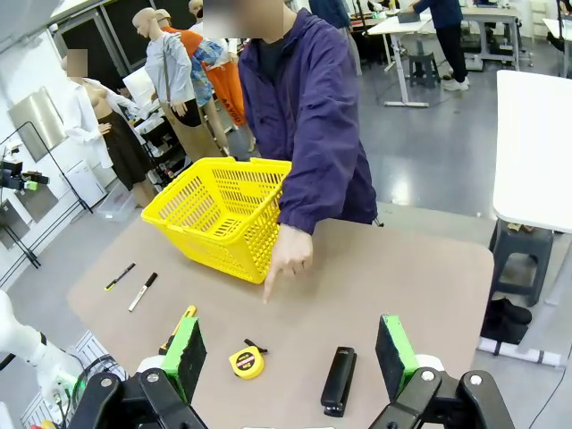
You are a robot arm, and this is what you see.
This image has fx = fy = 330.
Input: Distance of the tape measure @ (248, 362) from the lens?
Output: 61.1 cm
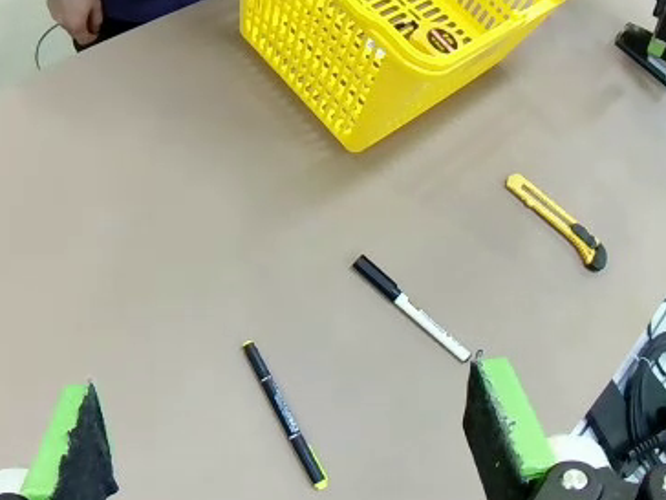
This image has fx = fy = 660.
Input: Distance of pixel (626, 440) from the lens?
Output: 79.2 cm
